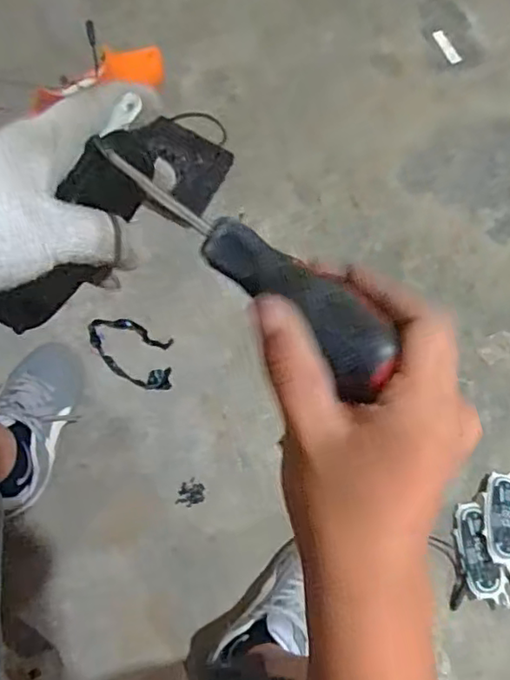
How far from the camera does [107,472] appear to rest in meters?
0.84

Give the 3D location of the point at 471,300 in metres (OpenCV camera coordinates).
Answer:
(0.326, -0.055, 0.948)

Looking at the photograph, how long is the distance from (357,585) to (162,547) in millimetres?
628

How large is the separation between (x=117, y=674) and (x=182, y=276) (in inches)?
22.36

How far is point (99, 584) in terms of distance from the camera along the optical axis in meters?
0.79

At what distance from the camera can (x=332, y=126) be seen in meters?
1.03

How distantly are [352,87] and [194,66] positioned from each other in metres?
0.26

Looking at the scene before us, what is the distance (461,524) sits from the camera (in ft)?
2.70

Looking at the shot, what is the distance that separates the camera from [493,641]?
2.517 ft

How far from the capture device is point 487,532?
31.52 inches

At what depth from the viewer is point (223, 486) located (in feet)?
2.75

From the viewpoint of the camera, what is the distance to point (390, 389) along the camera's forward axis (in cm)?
23.1

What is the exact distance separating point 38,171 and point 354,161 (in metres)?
0.77

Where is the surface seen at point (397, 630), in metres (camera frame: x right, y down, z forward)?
(0.058, 0.118, 0.234)

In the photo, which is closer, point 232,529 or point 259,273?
point 259,273

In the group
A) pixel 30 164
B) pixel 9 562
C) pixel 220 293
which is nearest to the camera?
pixel 30 164

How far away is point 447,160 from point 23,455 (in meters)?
0.78

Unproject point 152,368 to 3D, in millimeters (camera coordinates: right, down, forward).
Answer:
(-151, 45, 895)

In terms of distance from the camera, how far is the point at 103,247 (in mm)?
344

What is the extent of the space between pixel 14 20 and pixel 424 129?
731 millimetres

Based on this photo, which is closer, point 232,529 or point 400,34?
point 232,529

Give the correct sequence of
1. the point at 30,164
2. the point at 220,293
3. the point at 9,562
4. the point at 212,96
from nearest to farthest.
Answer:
1. the point at 30,164
2. the point at 9,562
3. the point at 220,293
4. the point at 212,96
